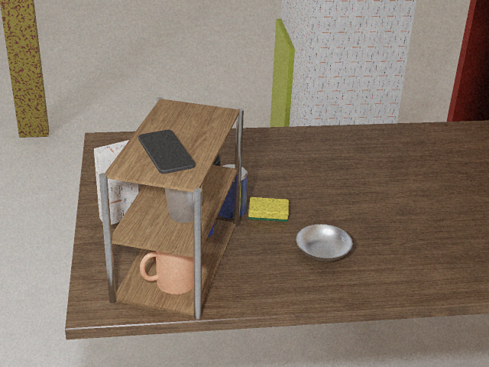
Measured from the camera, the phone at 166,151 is 4.8 feet away.
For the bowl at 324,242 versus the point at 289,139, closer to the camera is the bowl at 324,242.
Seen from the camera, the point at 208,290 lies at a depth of 5.2 feet.
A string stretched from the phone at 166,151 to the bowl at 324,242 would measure 1.6 feet.
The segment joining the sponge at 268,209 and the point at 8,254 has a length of 4.2 feet.
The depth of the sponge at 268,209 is 5.9 feet.
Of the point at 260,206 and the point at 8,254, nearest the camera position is the point at 260,206.
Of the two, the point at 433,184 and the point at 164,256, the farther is the point at 433,184.
